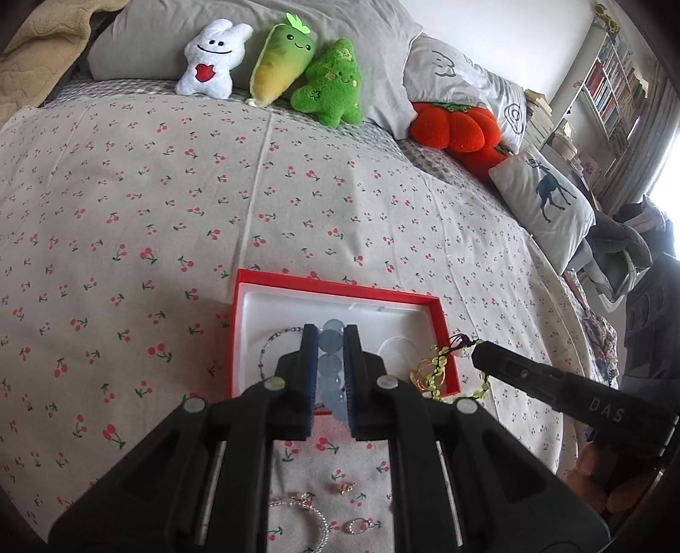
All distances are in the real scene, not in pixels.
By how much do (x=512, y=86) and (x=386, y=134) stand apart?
78.7 cm

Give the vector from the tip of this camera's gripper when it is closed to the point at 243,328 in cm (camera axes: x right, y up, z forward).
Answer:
(-5.4, -0.4, 2.8)

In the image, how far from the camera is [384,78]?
1.684 ft

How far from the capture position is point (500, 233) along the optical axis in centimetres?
45.9

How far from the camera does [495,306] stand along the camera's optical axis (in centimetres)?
36.2

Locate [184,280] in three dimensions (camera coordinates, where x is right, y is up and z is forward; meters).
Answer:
(-0.121, -0.011, 0.195)

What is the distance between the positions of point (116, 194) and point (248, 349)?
228mm

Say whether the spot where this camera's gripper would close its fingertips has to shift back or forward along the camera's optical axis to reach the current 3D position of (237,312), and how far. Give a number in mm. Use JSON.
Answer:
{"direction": "forward", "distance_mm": 31}

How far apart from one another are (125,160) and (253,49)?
0.35 meters

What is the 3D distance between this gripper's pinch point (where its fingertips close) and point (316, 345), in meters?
0.03

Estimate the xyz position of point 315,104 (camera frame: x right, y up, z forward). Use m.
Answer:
(-0.025, 0.325, 0.448)

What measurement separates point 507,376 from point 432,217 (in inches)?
12.63

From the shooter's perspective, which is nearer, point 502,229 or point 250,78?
point 250,78

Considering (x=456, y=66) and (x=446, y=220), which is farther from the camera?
(x=456, y=66)

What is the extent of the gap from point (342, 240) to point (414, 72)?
2.404 ft

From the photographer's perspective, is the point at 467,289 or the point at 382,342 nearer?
the point at 382,342

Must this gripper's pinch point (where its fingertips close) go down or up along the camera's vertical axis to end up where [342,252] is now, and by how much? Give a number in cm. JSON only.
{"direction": "up", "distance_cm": 5.2}

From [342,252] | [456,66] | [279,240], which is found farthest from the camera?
[456,66]

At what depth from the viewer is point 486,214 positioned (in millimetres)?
473

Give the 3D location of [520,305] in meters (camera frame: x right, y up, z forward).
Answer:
(0.368, -0.072, 0.398)

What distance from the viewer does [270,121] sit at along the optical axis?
0.34m

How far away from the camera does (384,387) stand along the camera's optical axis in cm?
7.2

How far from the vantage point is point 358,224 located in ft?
1.03

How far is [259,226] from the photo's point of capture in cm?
26.5

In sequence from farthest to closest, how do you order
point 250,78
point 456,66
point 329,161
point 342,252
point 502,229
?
point 456,66 > point 502,229 > point 250,78 > point 329,161 > point 342,252

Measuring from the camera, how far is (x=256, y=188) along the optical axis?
0.29 meters
